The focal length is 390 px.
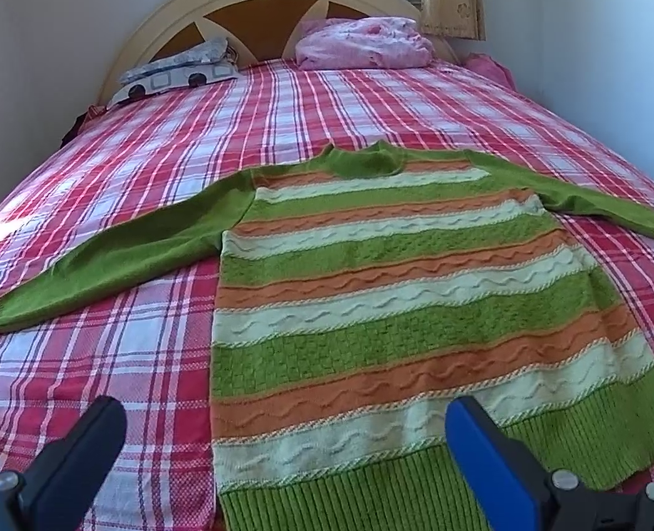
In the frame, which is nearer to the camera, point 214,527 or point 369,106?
point 214,527

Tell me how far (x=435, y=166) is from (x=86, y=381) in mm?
552

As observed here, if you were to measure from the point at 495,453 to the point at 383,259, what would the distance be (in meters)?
0.303

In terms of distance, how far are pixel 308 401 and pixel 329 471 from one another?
5.4 cm

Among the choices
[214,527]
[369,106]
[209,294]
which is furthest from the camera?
[369,106]

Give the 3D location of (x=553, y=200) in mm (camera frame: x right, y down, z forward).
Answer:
(320, -94, 465)

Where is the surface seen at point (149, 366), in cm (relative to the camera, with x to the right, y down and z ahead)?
(-15.4, 8.8, 29.9)

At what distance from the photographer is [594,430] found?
213 mm

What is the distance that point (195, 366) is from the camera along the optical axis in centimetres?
30.2

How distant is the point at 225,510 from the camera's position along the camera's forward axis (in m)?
0.205

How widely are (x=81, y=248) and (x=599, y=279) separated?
60.8cm

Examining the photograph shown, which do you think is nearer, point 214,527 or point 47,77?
point 214,527

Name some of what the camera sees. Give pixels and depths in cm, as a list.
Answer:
- red plaid sheet [57,363]: 30.1 cm
- patterned pillow [176,75]: 144.4 cm
- rounded headboard [270,0]: 155.5 cm

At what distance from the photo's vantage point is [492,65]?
163.4cm

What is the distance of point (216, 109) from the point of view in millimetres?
1018

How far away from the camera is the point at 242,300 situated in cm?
35.0

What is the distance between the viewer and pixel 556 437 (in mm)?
219

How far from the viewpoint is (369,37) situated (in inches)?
55.21
